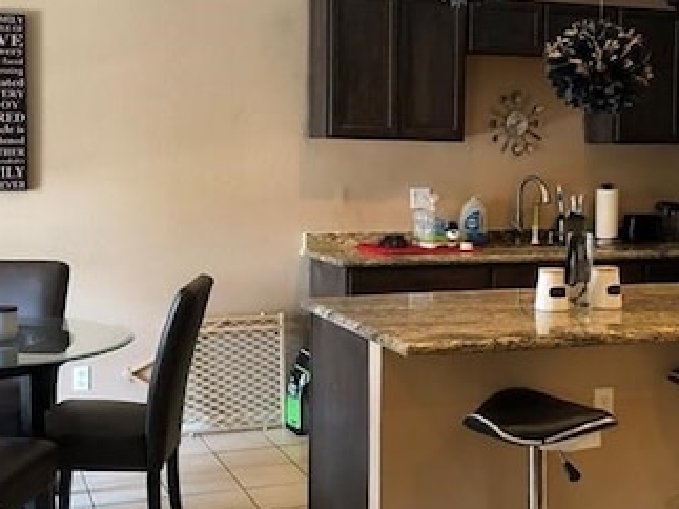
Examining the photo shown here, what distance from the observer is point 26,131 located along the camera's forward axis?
5.19 meters

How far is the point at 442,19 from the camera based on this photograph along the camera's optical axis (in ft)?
18.0

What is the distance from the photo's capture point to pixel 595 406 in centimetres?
347

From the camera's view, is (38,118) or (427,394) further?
(38,118)

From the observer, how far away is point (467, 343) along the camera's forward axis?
9.66 feet

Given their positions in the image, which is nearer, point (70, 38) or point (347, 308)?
point (347, 308)

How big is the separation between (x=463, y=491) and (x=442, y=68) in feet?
9.06

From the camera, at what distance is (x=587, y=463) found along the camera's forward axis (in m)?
3.49

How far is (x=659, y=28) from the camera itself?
5846 mm

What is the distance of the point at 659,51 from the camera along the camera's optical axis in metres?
5.87

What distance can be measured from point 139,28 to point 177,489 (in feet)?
7.54

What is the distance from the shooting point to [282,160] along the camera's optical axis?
5579 mm

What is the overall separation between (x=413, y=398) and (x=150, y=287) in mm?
2500

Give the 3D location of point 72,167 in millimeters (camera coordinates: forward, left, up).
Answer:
(5286, 1268, 420)

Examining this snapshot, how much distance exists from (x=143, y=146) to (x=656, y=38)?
2830 millimetres

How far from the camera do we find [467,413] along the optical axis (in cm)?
331

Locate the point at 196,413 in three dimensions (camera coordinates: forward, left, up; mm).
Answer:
(5545, 710, -793)

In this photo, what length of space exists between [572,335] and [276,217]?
278 centimetres

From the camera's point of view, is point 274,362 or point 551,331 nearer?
point 551,331

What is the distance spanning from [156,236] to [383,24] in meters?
1.54

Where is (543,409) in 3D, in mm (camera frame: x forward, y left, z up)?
(3056, -580, -439)
